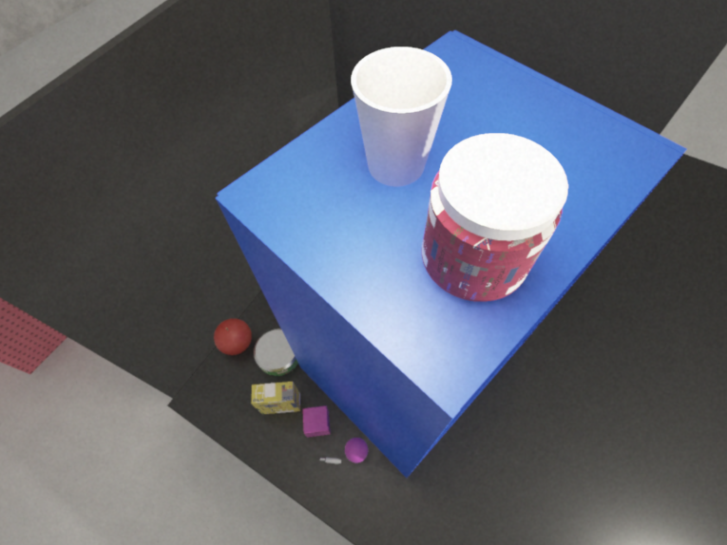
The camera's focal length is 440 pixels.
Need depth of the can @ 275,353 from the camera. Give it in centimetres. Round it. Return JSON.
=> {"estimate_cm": 81}
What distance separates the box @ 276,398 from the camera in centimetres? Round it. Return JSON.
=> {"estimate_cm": 72}
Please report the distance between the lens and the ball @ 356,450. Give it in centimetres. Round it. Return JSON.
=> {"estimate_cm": 72}
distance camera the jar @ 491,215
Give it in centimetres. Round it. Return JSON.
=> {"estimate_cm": 26}
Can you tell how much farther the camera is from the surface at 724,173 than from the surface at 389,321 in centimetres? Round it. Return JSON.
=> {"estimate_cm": 71}
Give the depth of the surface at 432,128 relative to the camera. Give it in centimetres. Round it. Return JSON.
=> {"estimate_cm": 34}
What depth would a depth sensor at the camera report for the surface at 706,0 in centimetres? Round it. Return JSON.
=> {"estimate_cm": 60}
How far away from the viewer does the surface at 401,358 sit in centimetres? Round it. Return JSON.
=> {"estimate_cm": 31}
